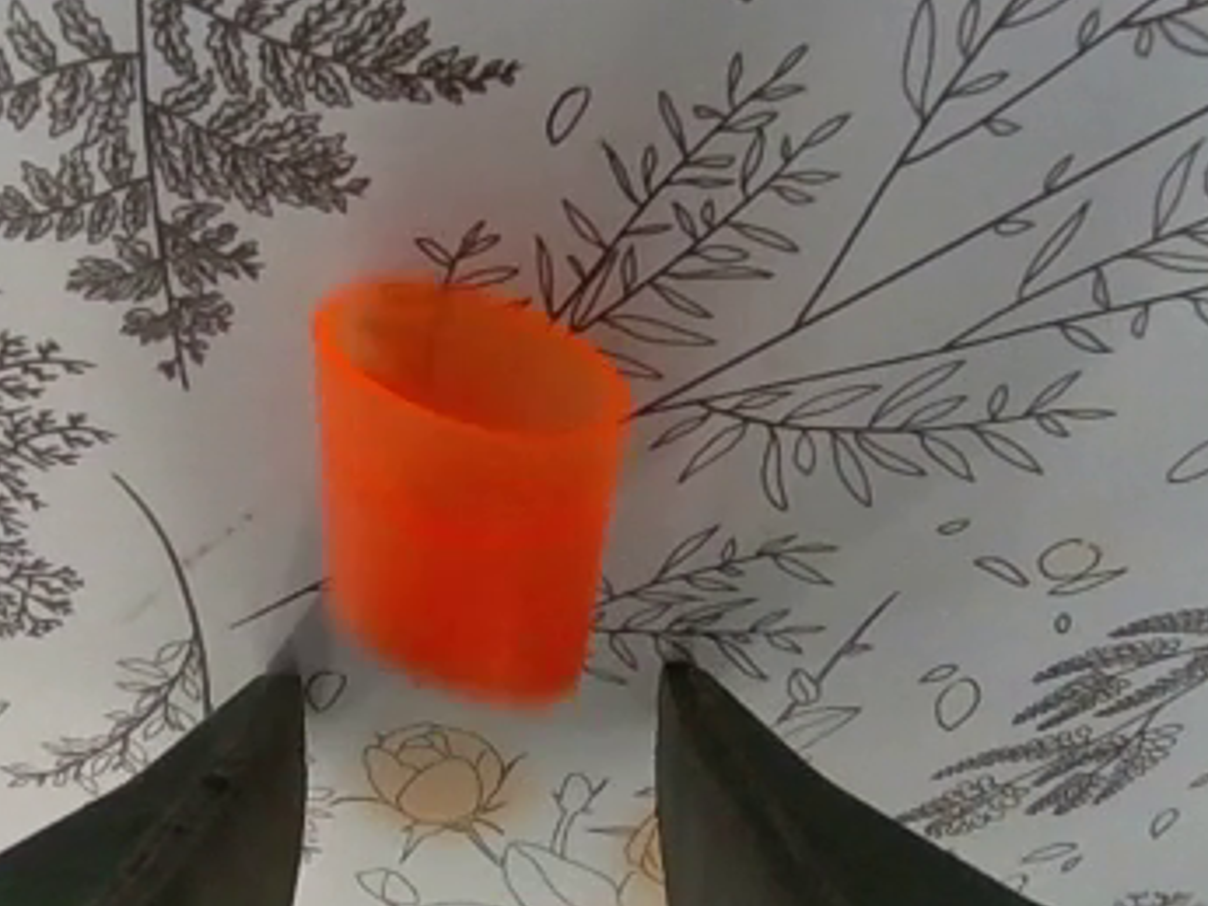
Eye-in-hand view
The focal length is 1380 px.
To fit around the bright orange cap, the fingers should spread 2.6cm.
Relative to the camera, the bright orange cap sits at a depth of 11.6cm.
